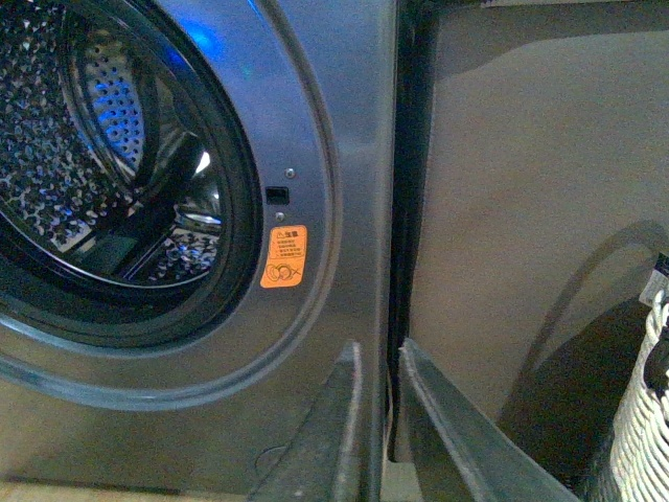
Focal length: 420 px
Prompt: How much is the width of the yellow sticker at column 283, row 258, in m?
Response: About 0.033 meters.

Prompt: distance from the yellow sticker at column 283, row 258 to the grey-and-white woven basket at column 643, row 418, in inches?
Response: About 11.2 inches.

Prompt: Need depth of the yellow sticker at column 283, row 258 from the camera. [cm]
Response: About 35.3 centimeters.

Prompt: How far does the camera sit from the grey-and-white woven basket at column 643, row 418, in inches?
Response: About 11.1 inches.

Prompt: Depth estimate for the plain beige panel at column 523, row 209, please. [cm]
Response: About 32.9 centimeters.

